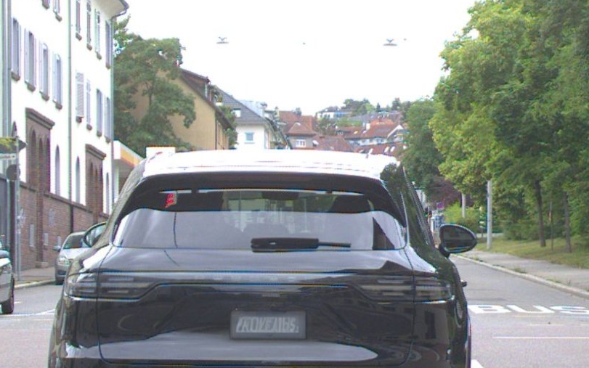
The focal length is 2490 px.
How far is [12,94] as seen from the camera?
7105cm

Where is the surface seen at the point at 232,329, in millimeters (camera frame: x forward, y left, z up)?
(10785, 266, -624)

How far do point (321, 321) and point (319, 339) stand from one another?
0.12 meters

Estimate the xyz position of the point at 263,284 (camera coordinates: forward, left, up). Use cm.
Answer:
(1075, 13, -43)

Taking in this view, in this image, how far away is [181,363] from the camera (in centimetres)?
1082

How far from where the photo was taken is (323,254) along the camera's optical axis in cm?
1091

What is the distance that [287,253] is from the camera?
1081 cm

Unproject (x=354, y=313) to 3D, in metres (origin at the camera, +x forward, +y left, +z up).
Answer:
(10.73, -0.26, -0.55)

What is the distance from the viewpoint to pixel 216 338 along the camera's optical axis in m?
10.8

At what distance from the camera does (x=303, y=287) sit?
1073 centimetres

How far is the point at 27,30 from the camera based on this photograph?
243 feet

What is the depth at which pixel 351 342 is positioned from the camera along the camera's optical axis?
35.2 ft

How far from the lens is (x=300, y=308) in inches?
416
